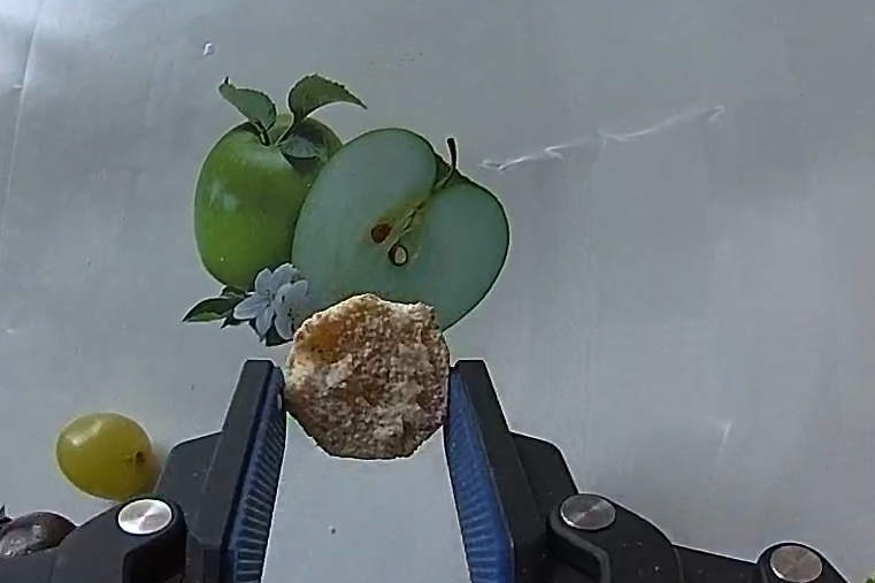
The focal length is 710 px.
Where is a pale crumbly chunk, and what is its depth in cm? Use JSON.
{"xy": [369, 365], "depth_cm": 11.7}
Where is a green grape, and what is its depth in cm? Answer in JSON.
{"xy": [107, 459], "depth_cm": 16.8}
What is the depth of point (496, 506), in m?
0.082
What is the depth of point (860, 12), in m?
0.169
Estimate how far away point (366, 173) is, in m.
0.195
